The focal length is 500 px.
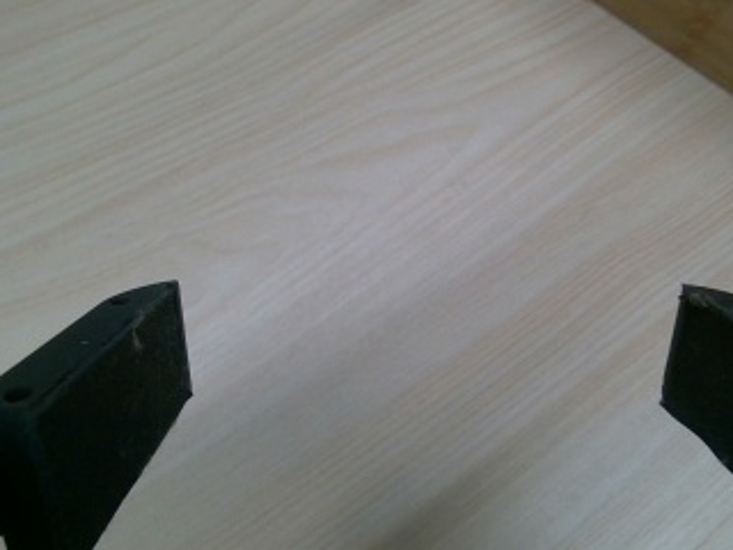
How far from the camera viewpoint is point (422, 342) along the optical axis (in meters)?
0.16

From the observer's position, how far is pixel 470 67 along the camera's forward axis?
22.6 cm

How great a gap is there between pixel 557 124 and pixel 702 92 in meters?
0.07

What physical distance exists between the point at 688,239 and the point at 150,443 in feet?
0.61

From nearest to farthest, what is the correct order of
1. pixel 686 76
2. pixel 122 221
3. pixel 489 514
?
pixel 489 514 < pixel 122 221 < pixel 686 76

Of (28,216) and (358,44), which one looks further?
(358,44)

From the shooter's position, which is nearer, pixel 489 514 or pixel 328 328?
pixel 489 514

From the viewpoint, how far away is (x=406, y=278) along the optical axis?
17.4 centimetres

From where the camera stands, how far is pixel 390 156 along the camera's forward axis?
0.20 meters

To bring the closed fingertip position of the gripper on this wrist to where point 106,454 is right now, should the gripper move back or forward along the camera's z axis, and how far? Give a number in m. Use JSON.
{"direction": "back", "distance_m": 0.044}

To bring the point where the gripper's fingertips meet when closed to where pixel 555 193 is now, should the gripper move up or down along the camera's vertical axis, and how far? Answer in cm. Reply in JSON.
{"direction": "up", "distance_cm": 3.9}

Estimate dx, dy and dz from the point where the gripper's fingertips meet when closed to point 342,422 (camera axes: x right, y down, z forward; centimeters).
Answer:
(-2.0, 3.7, 3.8)

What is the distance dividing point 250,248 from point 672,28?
0.21 metres

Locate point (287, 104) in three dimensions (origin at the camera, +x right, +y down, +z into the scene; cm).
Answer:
(-3.4, -7.5, 21.8)

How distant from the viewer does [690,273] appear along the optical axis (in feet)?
0.56

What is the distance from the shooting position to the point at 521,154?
0.20m

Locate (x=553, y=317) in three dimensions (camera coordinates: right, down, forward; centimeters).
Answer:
(6.3, 1.4, 16.5)

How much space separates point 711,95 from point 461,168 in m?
0.12

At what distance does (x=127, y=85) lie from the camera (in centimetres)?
22.8

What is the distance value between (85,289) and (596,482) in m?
0.18

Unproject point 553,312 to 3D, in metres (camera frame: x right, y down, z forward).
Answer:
(0.063, 0.013, 0.166)

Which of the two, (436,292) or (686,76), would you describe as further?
(686,76)

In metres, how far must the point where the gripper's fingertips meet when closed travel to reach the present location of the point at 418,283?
0.06

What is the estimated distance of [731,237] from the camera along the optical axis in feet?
0.58

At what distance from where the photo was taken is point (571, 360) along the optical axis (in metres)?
0.16

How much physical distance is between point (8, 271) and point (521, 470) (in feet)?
0.62

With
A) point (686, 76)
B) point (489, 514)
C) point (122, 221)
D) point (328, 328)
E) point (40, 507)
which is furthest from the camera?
point (686, 76)
